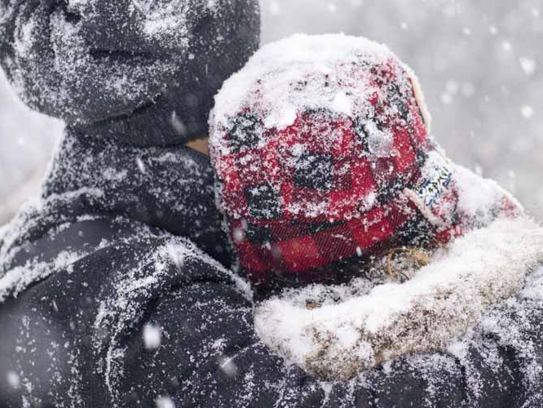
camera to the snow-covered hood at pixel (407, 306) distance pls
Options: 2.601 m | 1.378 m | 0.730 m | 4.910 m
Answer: 0.730 m
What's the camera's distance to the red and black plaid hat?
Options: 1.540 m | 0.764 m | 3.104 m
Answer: 0.764 m
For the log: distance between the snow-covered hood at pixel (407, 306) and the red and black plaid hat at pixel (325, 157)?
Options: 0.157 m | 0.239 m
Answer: 0.157 m
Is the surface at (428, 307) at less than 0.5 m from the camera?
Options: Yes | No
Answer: No
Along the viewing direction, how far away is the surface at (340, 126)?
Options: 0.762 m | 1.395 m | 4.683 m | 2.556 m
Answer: 0.762 m
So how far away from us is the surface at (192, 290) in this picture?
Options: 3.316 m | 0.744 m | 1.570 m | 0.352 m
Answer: 0.744 m
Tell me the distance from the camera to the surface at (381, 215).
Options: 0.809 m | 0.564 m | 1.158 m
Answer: 0.809 m
